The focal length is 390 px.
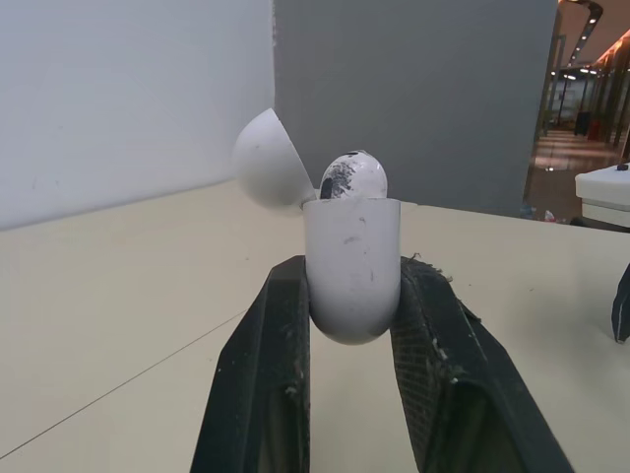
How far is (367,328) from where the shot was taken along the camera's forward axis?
79 mm

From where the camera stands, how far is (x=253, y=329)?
6.7 cm

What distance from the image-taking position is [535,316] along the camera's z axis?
295mm

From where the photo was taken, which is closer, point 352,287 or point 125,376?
point 352,287

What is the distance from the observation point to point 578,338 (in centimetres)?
26.7

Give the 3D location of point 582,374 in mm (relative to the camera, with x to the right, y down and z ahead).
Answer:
(159, 81, 230)

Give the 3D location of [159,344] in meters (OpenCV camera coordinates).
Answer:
(-0.106, 0.072, 0.264)

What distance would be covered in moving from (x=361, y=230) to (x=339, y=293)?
0.013 meters

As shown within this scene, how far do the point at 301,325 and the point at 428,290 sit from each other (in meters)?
0.026

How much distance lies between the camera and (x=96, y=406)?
0.688ft

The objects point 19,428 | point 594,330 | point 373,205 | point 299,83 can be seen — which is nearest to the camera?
point 373,205

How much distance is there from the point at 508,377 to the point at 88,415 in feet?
0.721

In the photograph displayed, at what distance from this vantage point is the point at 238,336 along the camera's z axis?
6.7 centimetres

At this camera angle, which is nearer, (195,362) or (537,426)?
(537,426)

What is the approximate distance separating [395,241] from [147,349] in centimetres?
23.2

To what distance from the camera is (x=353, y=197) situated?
8.2 centimetres

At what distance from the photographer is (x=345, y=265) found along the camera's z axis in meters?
0.077

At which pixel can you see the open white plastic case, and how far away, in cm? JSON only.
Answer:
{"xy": [351, 260], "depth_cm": 7.7}
